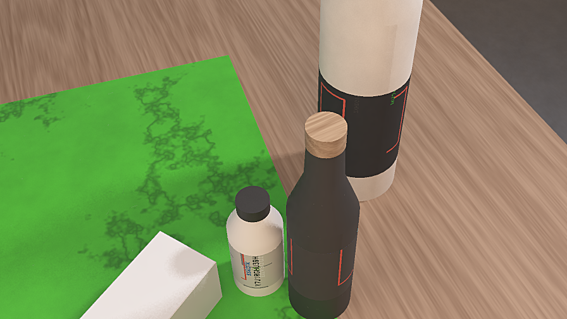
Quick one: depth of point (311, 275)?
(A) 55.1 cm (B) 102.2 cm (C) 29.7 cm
A
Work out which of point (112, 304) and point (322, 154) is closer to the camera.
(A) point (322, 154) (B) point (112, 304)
A
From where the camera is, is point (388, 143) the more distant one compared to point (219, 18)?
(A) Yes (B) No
B
